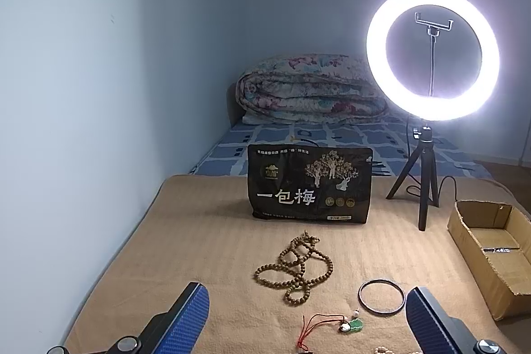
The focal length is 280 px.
In reality, the black printed bag is 5.7 inches wide.
Straight-line distance, the tripod at pixel x=422, y=152 to the black printed bag at pixel x=309, y=183: 9.3 inches.
In real life, the black printed bag is about 9.2 inches long.
